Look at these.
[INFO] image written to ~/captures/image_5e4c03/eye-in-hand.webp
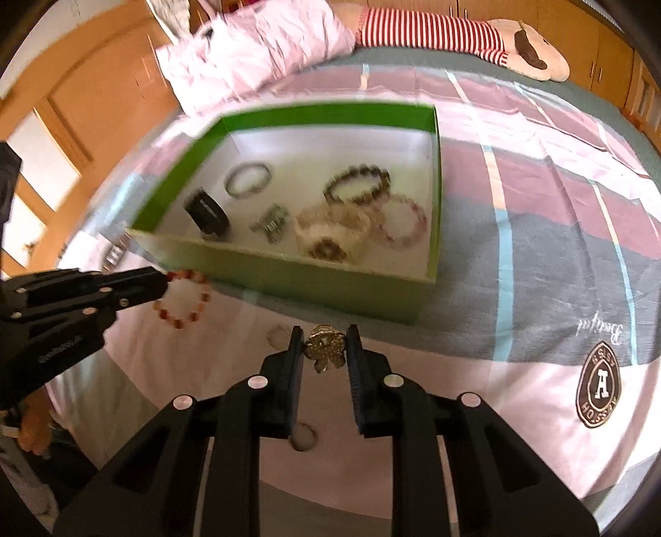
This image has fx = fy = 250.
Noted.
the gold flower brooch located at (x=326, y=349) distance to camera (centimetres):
11.6
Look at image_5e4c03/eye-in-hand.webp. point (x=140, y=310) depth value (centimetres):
23.8
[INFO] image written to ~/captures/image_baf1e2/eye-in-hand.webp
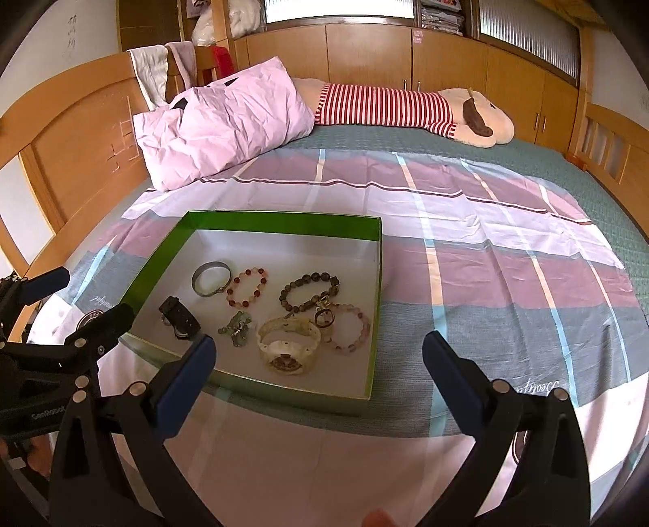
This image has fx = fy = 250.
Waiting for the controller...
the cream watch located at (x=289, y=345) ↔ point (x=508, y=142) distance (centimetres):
121.3
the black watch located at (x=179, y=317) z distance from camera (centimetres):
22.4
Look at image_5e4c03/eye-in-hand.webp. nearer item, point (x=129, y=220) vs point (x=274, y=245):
point (x=274, y=245)
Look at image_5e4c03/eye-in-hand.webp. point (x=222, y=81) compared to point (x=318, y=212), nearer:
point (x=318, y=212)
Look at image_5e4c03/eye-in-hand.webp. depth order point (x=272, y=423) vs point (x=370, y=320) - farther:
point (x=370, y=320)
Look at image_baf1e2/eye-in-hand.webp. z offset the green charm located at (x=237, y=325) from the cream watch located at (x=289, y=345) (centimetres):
5.3
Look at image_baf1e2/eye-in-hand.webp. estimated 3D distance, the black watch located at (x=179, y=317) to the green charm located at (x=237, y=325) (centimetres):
6.9
